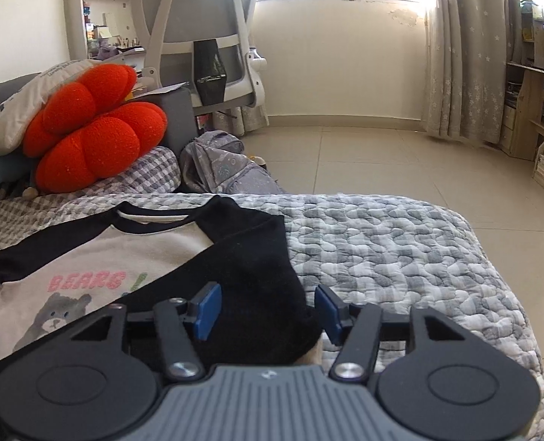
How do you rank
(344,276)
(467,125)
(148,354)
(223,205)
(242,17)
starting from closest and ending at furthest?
(148,354) → (344,276) → (223,205) → (242,17) → (467,125)

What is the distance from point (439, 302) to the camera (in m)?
0.197

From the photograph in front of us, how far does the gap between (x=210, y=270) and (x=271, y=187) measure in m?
0.665

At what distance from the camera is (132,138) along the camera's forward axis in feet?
1.676

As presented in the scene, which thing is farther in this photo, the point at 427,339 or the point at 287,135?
the point at 287,135

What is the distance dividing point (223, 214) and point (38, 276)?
25.4 cm

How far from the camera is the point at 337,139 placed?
1818 mm

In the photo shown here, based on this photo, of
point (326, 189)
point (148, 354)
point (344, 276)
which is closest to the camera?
point (148, 354)

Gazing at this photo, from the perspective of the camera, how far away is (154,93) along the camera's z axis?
0.698 metres

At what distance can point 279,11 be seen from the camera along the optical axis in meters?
1.681

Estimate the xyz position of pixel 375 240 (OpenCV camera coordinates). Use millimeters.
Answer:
(106, 21, 274)

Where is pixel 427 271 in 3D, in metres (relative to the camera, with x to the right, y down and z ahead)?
(0.143, 0.047, 0.228)

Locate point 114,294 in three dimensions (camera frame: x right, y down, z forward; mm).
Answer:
(-150, 71, 230)

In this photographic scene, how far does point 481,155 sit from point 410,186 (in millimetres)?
891

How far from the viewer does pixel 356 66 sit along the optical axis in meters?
1.800

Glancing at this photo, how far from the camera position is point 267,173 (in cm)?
91.3

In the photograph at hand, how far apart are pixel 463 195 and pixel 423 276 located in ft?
3.924

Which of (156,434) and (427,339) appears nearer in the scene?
(156,434)

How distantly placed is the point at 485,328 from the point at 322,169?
1320 mm

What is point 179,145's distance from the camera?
78.5 cm

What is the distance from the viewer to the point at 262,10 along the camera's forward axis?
1697 mm

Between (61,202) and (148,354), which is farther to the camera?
(61,202)
